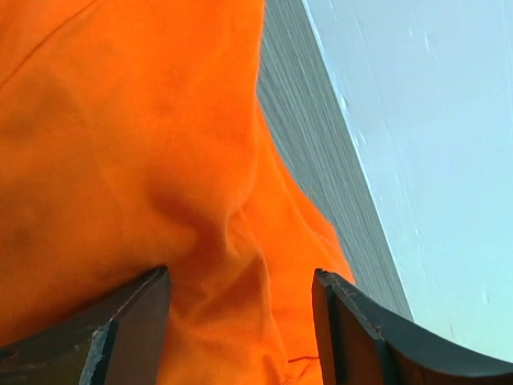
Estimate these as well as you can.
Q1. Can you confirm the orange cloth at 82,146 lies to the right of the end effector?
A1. no

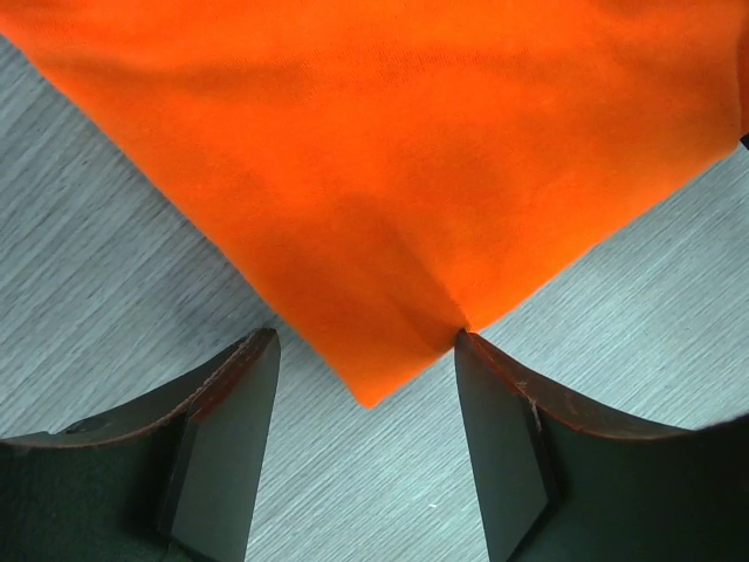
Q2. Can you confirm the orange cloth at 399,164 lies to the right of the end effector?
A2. yes

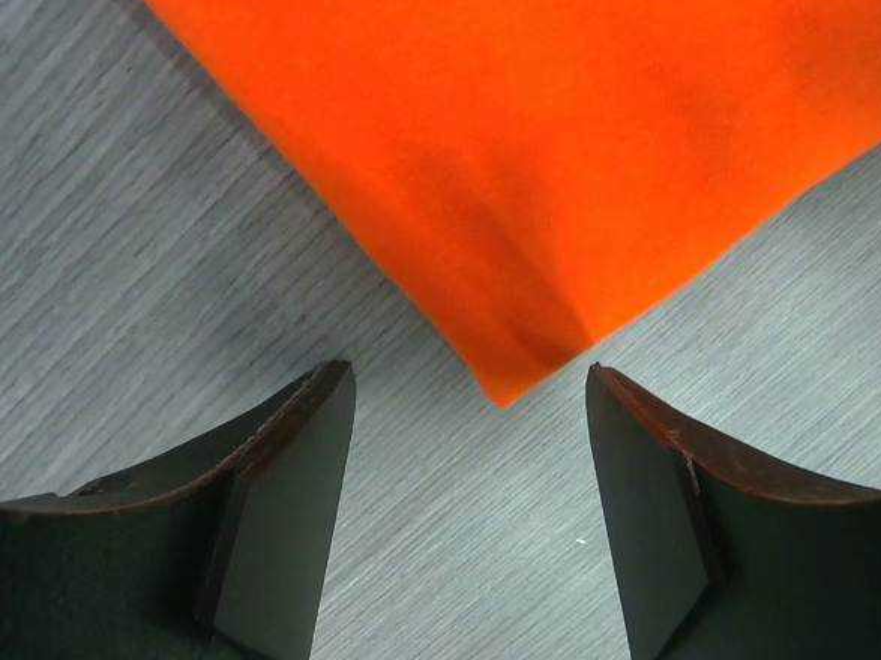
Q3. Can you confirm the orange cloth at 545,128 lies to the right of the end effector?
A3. yes

